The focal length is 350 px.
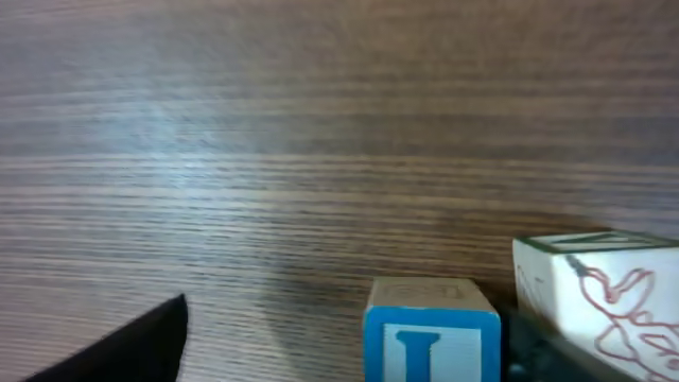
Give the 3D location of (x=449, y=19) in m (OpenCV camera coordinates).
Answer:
(0.036, -0.054, 0.108)

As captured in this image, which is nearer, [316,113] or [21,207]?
[316,113]

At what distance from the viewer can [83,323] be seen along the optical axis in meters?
0.133

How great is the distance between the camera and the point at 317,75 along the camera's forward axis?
0.116 meters

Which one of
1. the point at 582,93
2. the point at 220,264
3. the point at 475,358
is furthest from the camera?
the point at 220,264

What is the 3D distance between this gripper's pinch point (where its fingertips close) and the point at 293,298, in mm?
27

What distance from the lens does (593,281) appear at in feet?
0.240

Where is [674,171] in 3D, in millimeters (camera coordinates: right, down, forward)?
(96, -5, 96)

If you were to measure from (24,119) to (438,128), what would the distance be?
0.163 metres

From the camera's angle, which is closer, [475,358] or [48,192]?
[475,358]

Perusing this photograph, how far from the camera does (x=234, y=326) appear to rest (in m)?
0.121

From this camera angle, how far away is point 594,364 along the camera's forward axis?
2.39 inches

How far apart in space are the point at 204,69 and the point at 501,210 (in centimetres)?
11.2

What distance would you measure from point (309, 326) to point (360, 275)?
2.5 cm

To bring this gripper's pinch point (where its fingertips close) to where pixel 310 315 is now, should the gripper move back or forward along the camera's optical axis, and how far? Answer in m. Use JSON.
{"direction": "forward", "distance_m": 0.021}

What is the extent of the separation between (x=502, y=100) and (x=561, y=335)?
6.7 cm

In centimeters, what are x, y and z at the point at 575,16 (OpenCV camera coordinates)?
(7.1, -5.2, 10.2)

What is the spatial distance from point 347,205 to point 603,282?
69 millimetres

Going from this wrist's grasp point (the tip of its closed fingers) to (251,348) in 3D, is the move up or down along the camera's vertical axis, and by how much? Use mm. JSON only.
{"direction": "down", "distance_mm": 21}

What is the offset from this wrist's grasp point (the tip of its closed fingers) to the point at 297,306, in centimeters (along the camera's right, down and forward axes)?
(-1.3, 0.5, 2.2)

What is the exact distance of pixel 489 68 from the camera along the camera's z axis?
0.106 m

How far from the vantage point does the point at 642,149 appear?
0.098m

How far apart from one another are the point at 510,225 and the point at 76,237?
0.158 m

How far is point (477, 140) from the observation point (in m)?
0.106

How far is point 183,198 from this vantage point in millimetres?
126

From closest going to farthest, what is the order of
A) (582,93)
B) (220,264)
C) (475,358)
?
1. (475,358)
2. (582,93)
3. (220,264)

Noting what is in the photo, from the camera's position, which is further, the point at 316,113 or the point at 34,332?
the point at 34,332
